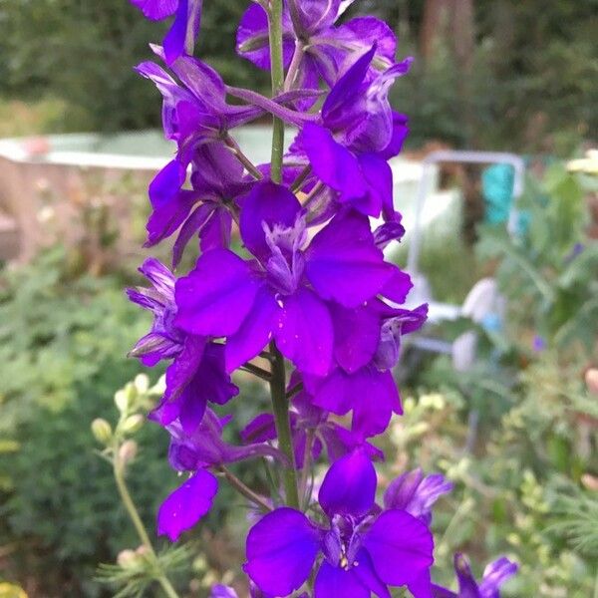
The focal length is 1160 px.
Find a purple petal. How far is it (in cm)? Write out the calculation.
Position in the image: (346, 261)
Opposite edges: (338, 214), (355, 306)
Size in the image = √((355 - 338)² + (306 - 214)²) = 94 px
Real size ≈ 1.5 cm
Distance = focal length × real size / size in the image = 1160 × 1.5 / 94 = 18.5 cm
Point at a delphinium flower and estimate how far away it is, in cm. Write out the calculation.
Position in the image: (282, 281)
Opposite edges: (176, 323), (374, 245)
Size in the image = √((374 - 176)² + (323 - 245)²) = 213 px
Real size ≈ 3.4 cm
Distance = focal length × real size / size in the image = 1160 × 3.4 / 213 = 18.5 cm
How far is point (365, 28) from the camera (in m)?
0.203
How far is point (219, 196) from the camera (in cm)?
20.0
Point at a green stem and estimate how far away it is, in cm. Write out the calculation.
Position in the image: (284, 425)
Opposite edges: (272, 341), (294, 506)
Size in the image = √((294 - 272)² + (506 - 341)²) = 166 px
Real size ≈ 3.0 cm
Distance = focal length × real size / size in the image = 1160 × 3.0 / 166 = 21.0 cm
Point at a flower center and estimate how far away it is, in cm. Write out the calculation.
Position in the image: (286, 255)
Opposite edges: (283, 294), (299, 215)
Size in the image = √((299 - 283)² + (294 - 215)²) = 81 px
Real size ≈ 1.3 cm
Distance = focal length × real size / size in the image = 1160 × 1.3 / 81 = 18.6 cm
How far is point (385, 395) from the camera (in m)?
0.195
